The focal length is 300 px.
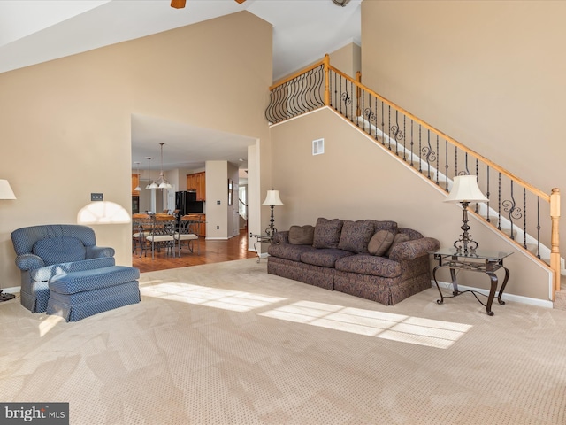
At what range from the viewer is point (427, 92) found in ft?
17.3

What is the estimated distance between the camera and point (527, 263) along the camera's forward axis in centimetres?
339

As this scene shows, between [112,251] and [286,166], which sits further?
[286,166]

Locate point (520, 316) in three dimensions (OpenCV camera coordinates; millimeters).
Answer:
(2381, 1042, 3000)

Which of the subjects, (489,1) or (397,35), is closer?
(489,1)

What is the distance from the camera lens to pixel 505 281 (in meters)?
3.24

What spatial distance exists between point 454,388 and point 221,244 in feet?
24.6

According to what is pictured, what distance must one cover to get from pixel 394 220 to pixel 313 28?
5201mm

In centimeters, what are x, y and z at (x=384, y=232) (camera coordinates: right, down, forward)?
(131, 26, 387)

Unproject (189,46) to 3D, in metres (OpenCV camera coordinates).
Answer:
(-1.74, -3.10, 5.59)

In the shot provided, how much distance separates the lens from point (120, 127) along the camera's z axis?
484 cm

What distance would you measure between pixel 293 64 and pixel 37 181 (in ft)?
23.5

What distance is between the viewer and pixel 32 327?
2824 mm

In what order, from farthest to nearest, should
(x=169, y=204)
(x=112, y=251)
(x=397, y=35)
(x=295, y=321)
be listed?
1. (x=169, y=204)
2. (x=397, y=35)
3. (x=112, y=251)
4. (x=295, y=321)

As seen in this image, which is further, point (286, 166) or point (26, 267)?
point (286, 166)

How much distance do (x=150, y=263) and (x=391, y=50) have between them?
6310 mm

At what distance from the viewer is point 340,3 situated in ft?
20.2

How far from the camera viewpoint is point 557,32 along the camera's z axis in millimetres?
3922

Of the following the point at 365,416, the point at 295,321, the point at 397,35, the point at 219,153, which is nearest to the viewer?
the point at 365,416

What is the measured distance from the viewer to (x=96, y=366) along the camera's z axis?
2096 mm

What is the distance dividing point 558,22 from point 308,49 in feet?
17.6

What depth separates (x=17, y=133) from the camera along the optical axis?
3920 mm

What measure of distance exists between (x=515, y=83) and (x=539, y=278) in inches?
110
